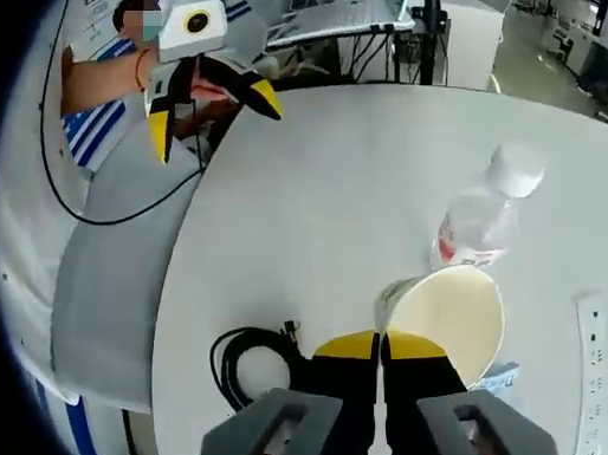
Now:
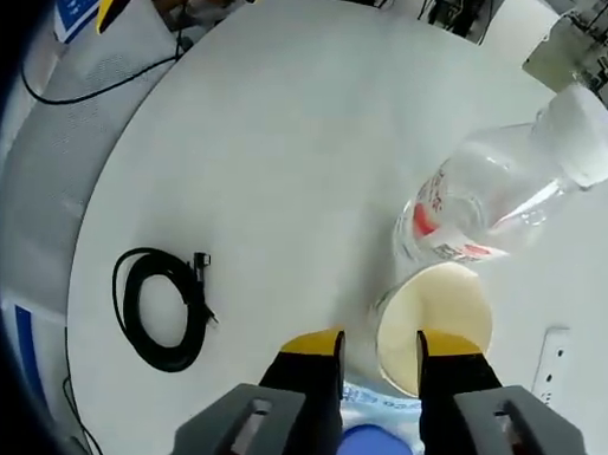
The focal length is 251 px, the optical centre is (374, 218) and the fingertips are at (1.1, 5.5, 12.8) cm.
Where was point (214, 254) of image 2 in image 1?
[301, 319]
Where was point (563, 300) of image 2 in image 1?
[581, 269]
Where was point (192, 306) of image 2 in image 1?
[292, 361]
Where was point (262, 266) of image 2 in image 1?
[340, 316]
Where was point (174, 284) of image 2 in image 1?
[272, 349]
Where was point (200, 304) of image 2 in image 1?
[297, 357]
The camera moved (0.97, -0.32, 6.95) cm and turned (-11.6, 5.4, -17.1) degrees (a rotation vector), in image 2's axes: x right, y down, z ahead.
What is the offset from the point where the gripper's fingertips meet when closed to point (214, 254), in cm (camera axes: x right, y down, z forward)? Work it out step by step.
In image 1: (301, 319)
Lens distortion: too large to triangulate
Depth by eye ≈ 17.1 cm
Right of the camera ≈ -13.0 cm
Down from the camera ≈ 2.9 cm
Offset = (right, down, depth) - fingertips = (-13.0, 2.9, 17.1) - (1.1, 5.5, 12.8) = (-14.1, -2.6, 4.3) cm
Between the fingers? no
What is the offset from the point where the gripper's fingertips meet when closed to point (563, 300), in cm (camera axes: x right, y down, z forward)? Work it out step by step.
In image 1: (581, 269)
Lens distortion: too large to triangulate
Depth by eye ≈ 22.2 cm
Right of the camera ≈ 22.3 cm
Down from the camera ≈ 9.8 cm
Offset = (right, down, depth) - fingertips = (22.3, 9.8, 22.2) - (1.1, 5.5, 12.8) = (21.2, 4.3, 9.4) cm
Between the fingers? no
